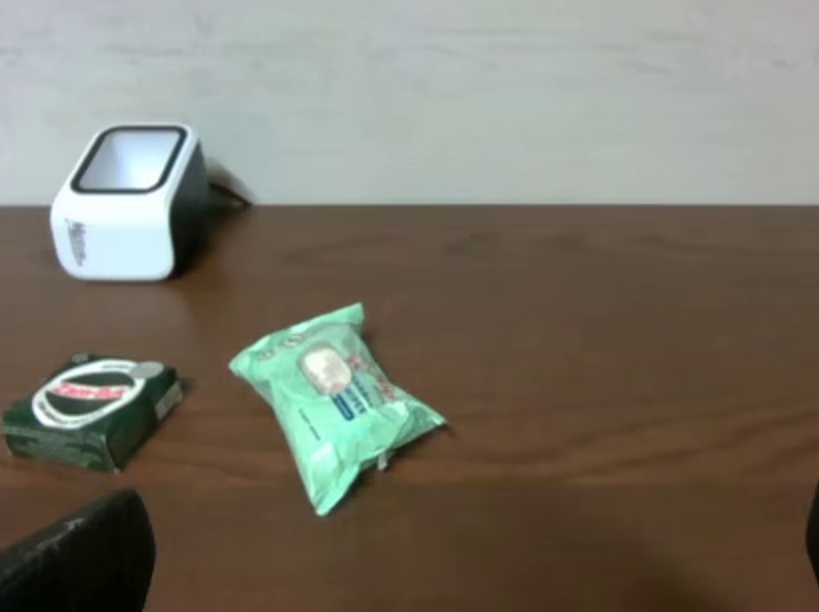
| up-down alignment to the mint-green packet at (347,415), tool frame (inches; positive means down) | 4.3 |
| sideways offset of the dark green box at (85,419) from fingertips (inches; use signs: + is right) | -7.4 |
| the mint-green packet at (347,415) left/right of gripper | left |
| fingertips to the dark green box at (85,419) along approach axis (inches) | 7.6 |
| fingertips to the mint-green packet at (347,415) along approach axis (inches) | 7.5 |
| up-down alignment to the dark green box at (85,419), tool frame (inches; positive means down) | 4.5 |
